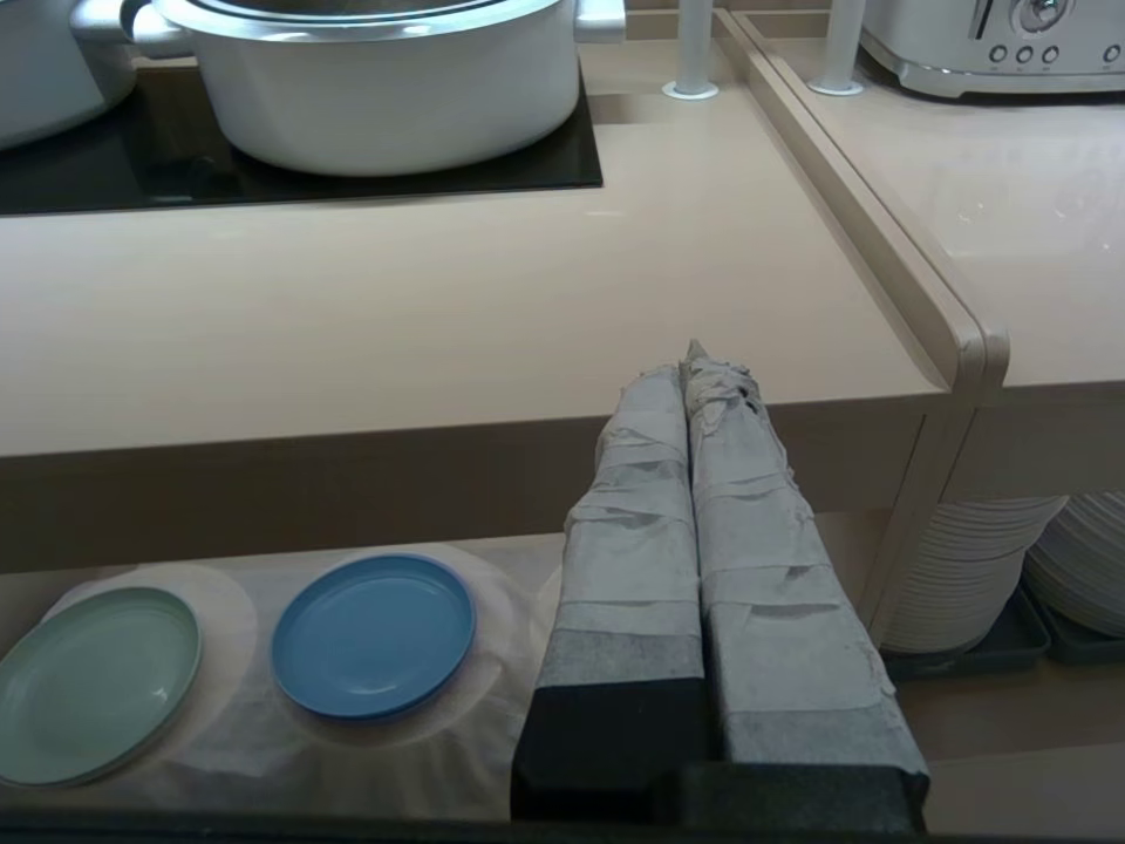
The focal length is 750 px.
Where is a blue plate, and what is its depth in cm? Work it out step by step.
Location: (381, 619)
Edges: (274, 636), (472, 636)
Apparent size = 472 - 274 = 198 px
Physical size ≈ 19.1 cm
Distance = focal length × physical size / apparent size = 750 × 19.1 / 198 = 72.3 cm
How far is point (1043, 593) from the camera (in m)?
0.830
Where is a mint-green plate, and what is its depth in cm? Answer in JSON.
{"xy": [89, 683], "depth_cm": 70.7}
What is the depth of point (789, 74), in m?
0.700
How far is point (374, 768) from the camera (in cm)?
66.7
